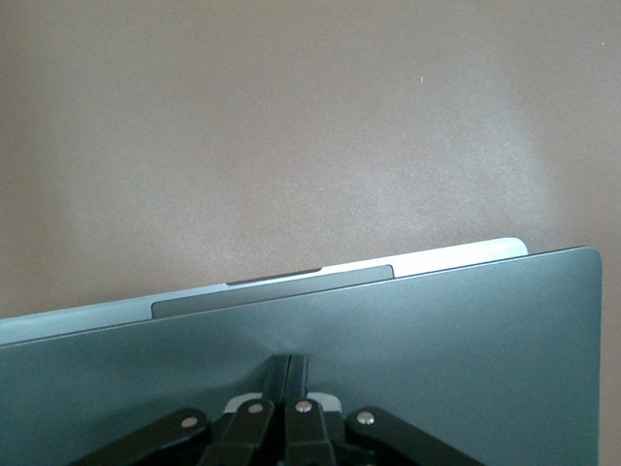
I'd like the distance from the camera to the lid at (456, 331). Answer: Maybe 16.8 cm.
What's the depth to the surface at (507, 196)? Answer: About 23.4 cm.
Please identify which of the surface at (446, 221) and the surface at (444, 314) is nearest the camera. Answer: The surface at (444, 314) is closest.
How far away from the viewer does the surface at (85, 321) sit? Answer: Looks like 20.0 cm.
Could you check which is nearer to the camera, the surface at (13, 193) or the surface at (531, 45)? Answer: That's the surface at (13, 193).
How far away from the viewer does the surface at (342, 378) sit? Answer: Roughly 16.8 cm from the viewpoint.
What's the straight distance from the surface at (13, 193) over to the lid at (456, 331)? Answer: It's about 24.3 cm.
